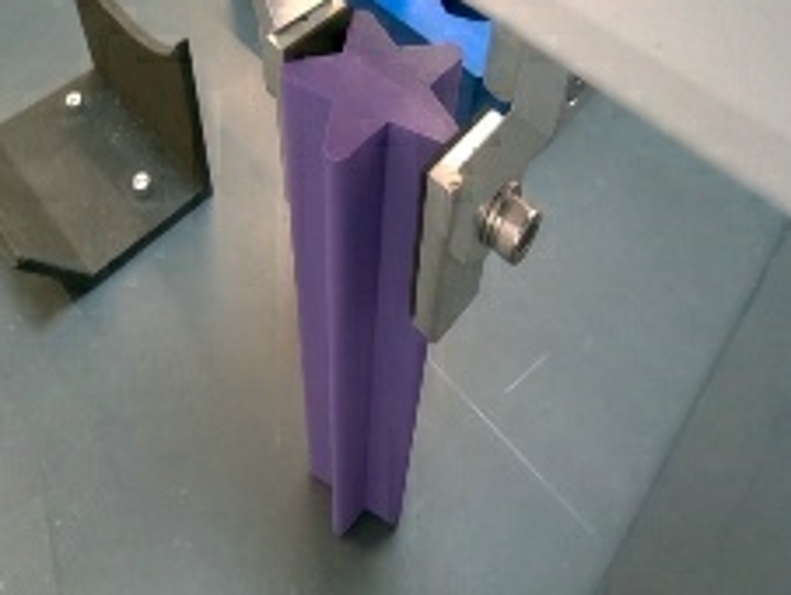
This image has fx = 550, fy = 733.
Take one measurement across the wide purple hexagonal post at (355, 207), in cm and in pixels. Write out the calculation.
Physical size ≈ 14.4 cm
Edge pixels: (322, 478), (378, 30)
Size in the image = √((378 − 322)² + (478 − 30)²) = 451 px
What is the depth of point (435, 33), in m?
0.311
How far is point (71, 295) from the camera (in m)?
0.283
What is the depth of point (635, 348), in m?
0.282
